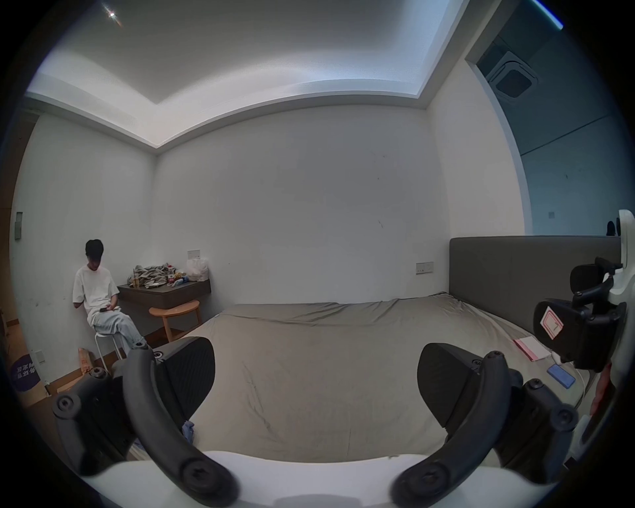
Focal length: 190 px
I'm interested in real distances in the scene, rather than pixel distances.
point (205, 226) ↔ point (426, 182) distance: 2.15 metres
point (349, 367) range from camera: 0.68 metres
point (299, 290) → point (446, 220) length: 1.48 metres
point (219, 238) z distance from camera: 1.64 metres
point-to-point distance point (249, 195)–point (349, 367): 1.55 metres
